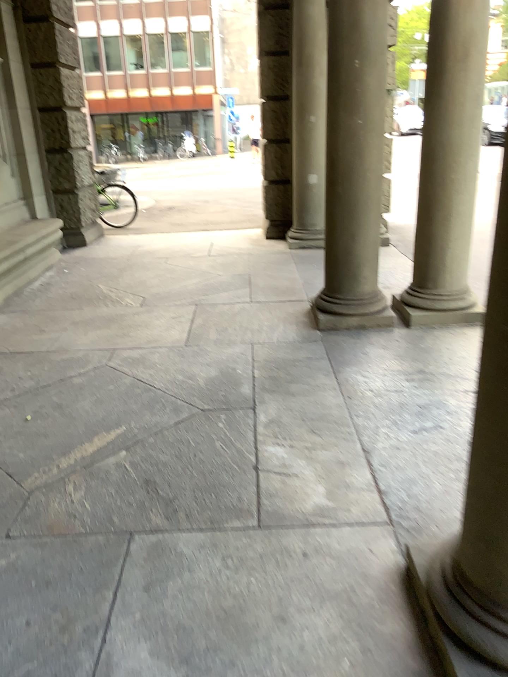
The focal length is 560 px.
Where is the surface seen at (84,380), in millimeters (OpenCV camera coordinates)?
(-1047, 310, 3510)

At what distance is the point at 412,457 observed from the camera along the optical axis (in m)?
2.58

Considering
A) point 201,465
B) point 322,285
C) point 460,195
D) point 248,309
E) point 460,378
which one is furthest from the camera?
point 248,309

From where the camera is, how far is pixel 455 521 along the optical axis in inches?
83.3

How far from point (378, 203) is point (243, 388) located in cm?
173

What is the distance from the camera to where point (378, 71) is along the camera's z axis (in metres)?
3.69

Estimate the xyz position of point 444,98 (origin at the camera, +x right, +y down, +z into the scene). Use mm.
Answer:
(1292, -1573, 3803)

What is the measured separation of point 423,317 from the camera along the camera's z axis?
4.27 m

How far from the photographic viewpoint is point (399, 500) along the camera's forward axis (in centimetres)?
230

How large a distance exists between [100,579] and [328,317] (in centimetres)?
268

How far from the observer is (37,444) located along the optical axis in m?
2.82

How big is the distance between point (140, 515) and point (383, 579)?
0.97 meters

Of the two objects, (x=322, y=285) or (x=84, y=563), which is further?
(x=322, y=285)

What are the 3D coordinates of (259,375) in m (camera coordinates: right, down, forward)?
(0.04, 0.28, 3.51)

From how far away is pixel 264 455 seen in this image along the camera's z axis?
2664 mm

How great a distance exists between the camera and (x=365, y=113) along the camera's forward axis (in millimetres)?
3762

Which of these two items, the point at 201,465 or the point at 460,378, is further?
the point at 460,378

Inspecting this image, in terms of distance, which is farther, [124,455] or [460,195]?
[460,195]

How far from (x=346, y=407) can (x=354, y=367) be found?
54cm

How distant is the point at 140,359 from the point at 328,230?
1.67 meters

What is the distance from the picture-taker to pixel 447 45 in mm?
3701

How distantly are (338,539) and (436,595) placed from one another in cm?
52

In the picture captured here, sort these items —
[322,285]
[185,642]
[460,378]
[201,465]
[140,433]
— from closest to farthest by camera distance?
1. [185,642]
2. [201,465]
3. [140,433]
4. [460,378]
5. [322,285]
